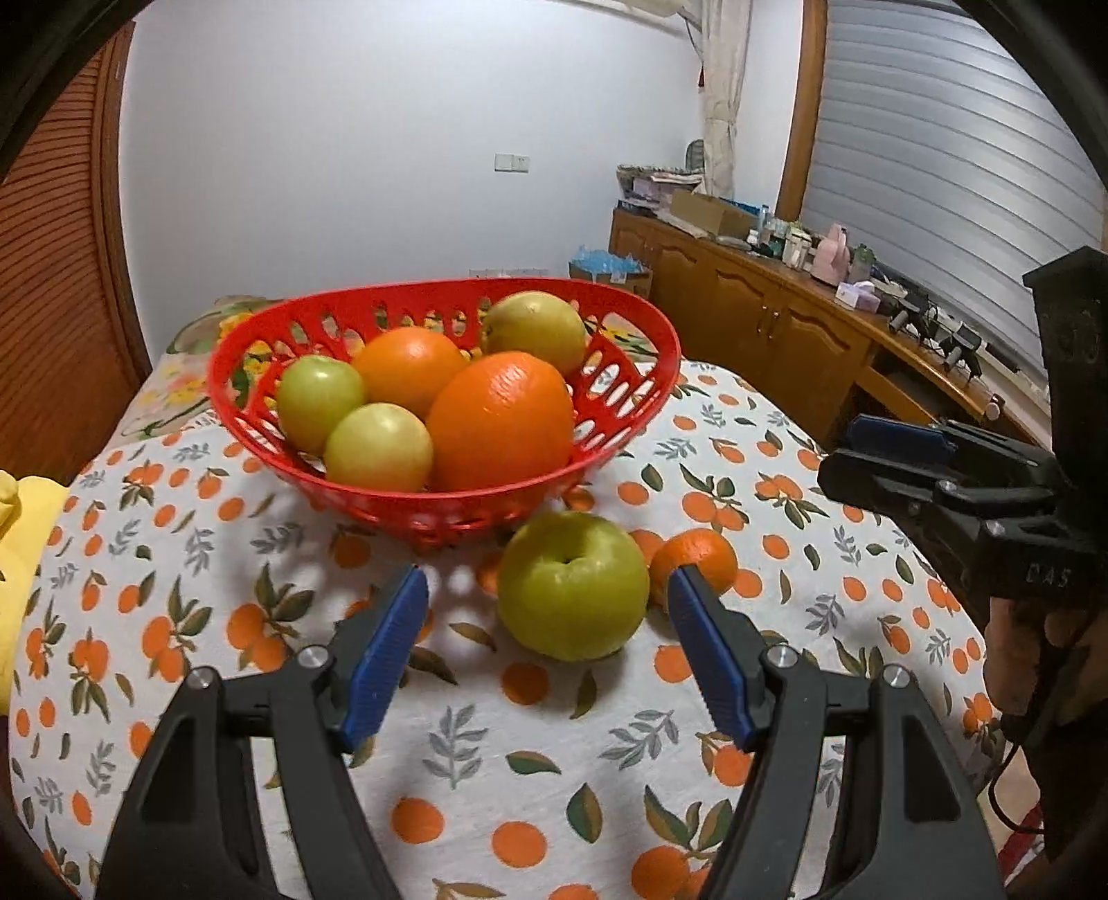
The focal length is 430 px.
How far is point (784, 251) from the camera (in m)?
1.408
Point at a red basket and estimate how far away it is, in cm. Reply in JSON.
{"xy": [444, 291], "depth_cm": 30.0}
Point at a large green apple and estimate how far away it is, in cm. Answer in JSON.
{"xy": [572, 586], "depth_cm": 14.5}
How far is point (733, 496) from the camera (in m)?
0.277
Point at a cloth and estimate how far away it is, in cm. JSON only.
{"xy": [485, 762], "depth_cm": 13.8}
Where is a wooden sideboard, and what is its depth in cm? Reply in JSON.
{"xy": [762, 326], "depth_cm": 132.1}
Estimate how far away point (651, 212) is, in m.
1.777
